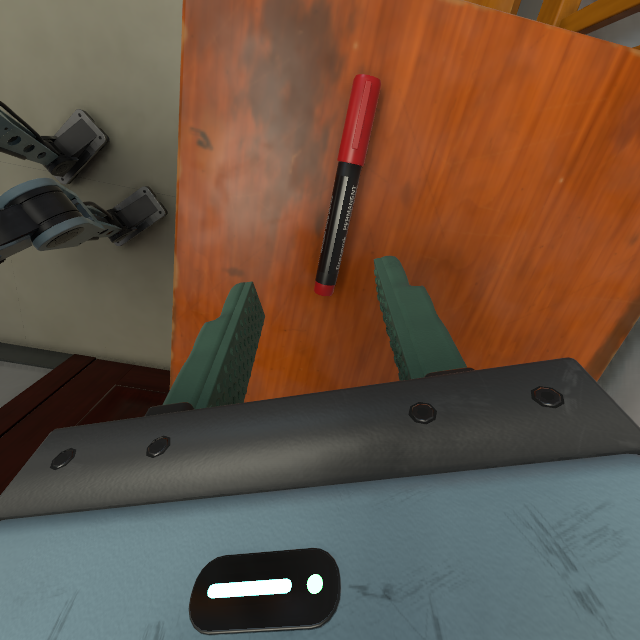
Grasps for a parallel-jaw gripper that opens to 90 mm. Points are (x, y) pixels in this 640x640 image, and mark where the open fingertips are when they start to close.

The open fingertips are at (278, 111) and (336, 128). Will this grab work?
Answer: No

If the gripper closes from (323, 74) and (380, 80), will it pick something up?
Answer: No

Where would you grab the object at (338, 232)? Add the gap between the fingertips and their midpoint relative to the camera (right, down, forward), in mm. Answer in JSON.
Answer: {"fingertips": [[315, 192], [368, 204]], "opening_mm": 38, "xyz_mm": [16, -85, 232]}

